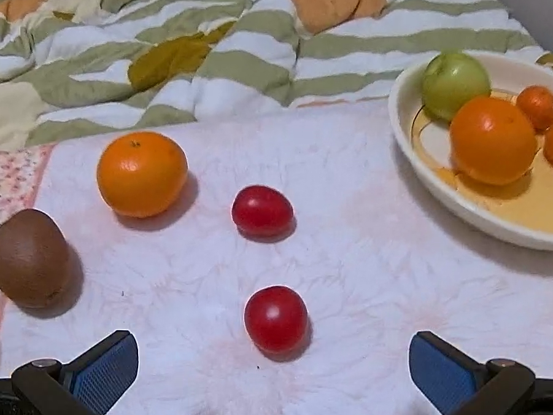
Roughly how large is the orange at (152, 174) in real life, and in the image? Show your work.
Physical size ≈ 5.7 cm
Edge pixels: (96, 174), (187, 174)
Size in pixels = 187 - 96 = 91 px
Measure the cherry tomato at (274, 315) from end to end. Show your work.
Physical size ≈ 3.3 cm
Edge pixels: (265, 288), (287, 351)
Size in pixels = √((287 - 265)² + (351 - 288)²) = 67 px
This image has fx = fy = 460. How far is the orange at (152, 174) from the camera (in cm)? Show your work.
Distance = focal length · physical size / size in pixels = 460 · 5.7 / 91 = 28.8 cm
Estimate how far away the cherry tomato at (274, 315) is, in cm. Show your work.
Distance = focal length · physical size / size in pixels = 460 · 3.3 / 67 = 22.7 cm
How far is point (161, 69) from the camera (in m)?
0.705
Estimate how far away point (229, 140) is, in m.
0.330
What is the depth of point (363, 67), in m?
0.715
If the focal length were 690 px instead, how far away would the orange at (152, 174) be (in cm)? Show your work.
Distance = focal length · physical size / size in pixels = 690 · 5.7 / 91 = 43.2 cm
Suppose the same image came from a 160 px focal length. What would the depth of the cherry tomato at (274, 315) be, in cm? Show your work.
Distance = focal length · physical size / size in pixels = 160 · 3.3 / 67 = 7.9 cm
